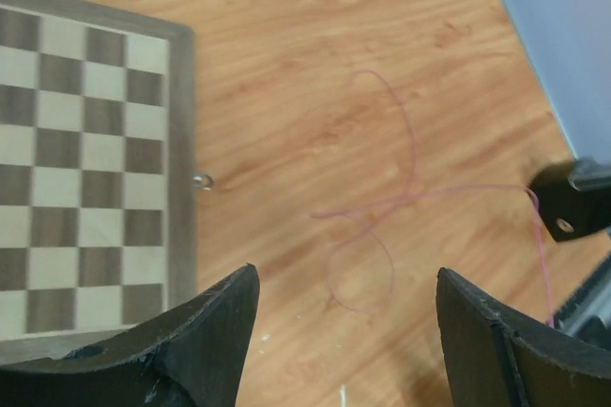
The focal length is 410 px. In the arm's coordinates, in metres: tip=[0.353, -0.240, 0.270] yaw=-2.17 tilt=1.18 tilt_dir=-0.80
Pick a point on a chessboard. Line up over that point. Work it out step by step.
Chessboard: pixel (69, 191)
Where the gripper would land: (221, 306)
Offset right in the picture ≈ -0.126 m
Offset up in the picture ≈ 0.081 m
Picture right, in the arm's axes = (cos(yaw), sin(yaw)) = (cos(-2.17), sin(-2.17)) = (-0.564, -0.826)
Picture up, in the arm's axes = (-sin(yaw), cos(yaw)) = (0.826, -0.564)
Move = offset right × picture right + offset up × picture up = -0.126 × (-0.564, -0.826) + 0.081 × (0.826, -0.564) = (0.138, 0.058) m
Goal = tip + move = (0.353, -0.240) + (0.138, 0.058) = (0.491, -0.182) m
Distance to move = √(0.138² + 0.058²) = 0.150 m
Lined up before the move (within 0.02 m)? 0.150 ≥ 0.02, so no
